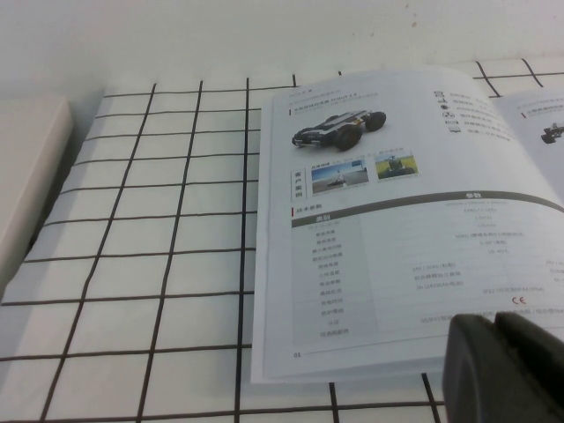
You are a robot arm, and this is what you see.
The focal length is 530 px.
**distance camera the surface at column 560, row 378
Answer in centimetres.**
Approx. 8.5 centimetres.

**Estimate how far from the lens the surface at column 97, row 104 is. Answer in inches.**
Approx. 23.1 inches.

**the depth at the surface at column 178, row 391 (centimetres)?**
Approx. 29.7 centimetres.

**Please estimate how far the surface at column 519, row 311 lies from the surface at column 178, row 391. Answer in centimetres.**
Approx. 18.5 centimetres.

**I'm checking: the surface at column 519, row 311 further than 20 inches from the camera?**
No.

